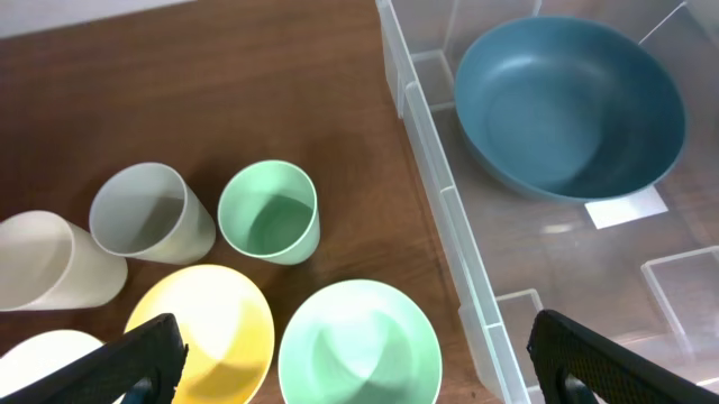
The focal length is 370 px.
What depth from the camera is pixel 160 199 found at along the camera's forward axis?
0.33m

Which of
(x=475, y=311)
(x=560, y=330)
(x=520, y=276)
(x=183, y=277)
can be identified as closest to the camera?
(x=560, y=330)

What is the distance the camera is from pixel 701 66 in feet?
1.02

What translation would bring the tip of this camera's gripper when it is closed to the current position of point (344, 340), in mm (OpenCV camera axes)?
(-13, 86, 220)

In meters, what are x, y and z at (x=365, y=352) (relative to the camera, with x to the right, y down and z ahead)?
(0.004, 0.128, 0.312)

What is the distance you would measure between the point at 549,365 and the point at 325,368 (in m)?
0.25

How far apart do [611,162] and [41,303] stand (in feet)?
1.63

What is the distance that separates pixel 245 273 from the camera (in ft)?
1.13

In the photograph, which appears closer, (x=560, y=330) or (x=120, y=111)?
(x=560, y=330)

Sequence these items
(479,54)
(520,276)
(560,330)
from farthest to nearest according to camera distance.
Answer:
(479,54) → (520,276) → (560,330)

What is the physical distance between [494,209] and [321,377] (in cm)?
22.1

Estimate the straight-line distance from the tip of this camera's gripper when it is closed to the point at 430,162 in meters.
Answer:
0.16

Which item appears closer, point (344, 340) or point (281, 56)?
point (344, 340)

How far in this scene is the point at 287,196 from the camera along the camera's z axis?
1.117ft

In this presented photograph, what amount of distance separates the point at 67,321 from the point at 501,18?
0.53 meters

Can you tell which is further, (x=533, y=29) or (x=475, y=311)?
(x=533, y=29)

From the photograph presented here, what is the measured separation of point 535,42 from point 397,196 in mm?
215

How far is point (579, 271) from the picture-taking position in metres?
0.33

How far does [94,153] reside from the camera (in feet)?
1.32

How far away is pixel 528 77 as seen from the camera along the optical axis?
388 mm

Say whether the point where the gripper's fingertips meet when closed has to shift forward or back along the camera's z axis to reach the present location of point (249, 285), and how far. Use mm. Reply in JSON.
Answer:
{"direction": "forward", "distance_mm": 201}

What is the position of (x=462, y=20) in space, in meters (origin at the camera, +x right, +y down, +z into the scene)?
(0.108, -0.194, 0.386)

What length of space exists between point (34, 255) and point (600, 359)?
0.40 metres

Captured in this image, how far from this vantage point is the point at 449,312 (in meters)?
0.32

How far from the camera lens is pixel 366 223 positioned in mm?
357

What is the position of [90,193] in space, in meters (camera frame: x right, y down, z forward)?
(-0.287, -0.010, 0.384)

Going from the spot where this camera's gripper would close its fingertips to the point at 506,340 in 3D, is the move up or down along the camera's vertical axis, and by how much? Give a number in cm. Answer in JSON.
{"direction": "down", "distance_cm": 3.8}
